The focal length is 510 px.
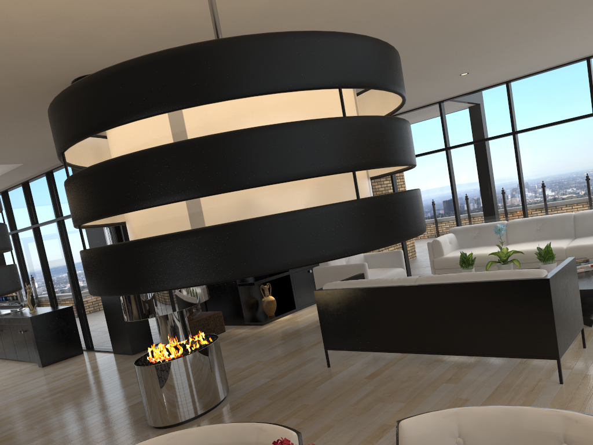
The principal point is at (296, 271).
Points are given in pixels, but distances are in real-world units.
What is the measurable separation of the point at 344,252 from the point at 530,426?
1.15 metres

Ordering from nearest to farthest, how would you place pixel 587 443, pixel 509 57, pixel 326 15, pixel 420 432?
pixel 587 443
pixel 420 432
pixel 326 15
pixel 509 57

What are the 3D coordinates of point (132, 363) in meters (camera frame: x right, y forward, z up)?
(-2.07, 6.46, -1.16)

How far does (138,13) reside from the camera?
2875mm

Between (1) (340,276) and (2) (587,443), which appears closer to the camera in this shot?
(2) (587,443)

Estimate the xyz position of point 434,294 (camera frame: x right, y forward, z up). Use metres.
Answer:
(1.08, 3.99, -0.18)

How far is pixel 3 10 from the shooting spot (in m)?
2.56

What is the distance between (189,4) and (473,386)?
10.3 ft

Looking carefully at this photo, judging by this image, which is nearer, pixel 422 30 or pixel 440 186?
pixel 422 30

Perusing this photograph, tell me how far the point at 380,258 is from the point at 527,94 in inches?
117

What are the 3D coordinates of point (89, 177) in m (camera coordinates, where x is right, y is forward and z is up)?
(-0.25, 0.62, 0.12)

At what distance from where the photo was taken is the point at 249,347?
6177 mm

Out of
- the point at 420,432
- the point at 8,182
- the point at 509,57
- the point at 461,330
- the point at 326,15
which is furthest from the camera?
the point at 8,182

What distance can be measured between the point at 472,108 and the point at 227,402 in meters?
5.61

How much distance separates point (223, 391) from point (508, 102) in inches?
219

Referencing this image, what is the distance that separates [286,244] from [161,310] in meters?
3.54

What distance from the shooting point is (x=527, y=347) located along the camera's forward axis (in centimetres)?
362

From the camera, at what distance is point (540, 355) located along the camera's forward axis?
11.7 ft

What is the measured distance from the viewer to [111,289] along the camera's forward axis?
2.12ft

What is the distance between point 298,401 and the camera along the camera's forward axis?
4.11 meters

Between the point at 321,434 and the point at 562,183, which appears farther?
the point at 562,183

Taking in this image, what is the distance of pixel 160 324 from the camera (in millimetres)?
4237

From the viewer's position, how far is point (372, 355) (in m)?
4.96
